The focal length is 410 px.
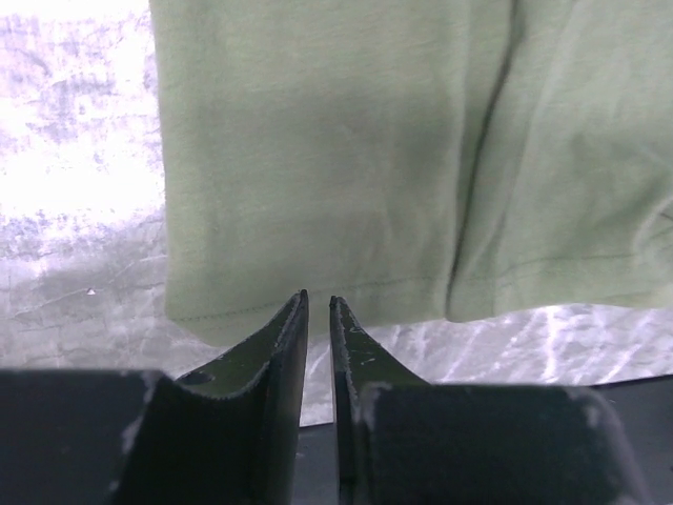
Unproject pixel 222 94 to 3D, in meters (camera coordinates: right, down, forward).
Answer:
(-0.038, -0.054, 0.138)

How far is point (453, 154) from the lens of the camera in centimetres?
16.6

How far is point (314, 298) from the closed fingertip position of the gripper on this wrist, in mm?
25

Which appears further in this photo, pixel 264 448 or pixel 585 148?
pixel 585 148

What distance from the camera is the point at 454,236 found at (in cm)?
17.9

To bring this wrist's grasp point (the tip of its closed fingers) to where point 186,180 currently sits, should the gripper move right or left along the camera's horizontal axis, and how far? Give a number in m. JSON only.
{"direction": "left", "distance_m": 0.046}

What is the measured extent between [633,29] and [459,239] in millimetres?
108

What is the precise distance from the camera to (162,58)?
0.13 m

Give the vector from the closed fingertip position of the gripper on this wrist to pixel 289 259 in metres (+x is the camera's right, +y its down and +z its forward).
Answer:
(-0.012, -0.016, 0.016)

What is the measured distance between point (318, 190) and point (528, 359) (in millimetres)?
152

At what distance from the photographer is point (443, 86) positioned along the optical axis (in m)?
0.15

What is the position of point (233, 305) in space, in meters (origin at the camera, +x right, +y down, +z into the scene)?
(-0.040, 0.020, 0.165)

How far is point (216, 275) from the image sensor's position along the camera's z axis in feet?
0.52

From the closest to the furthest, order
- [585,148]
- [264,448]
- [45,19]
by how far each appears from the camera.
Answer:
1. [264,448]
2. [45,19]
3. [585,148]

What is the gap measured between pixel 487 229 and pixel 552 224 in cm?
3.4

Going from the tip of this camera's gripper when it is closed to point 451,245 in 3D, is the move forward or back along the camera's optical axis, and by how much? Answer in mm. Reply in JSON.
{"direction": "forward", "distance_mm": 29}

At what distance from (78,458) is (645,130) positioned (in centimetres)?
23.3

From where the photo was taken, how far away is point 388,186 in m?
0.17

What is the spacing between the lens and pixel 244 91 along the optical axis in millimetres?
139

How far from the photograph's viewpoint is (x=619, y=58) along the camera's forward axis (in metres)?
0.17

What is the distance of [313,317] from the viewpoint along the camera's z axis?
0.18 meters

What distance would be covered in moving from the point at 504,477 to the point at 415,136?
5.75 inches

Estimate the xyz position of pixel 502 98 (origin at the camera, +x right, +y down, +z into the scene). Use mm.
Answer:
(66, -62, 161)

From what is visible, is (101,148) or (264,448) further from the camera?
(101,148)

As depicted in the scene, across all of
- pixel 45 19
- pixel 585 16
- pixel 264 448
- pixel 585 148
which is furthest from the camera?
pixel 585 148

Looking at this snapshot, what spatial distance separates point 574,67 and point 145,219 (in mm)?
177

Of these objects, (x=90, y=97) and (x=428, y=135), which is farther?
(x=428, y=135)
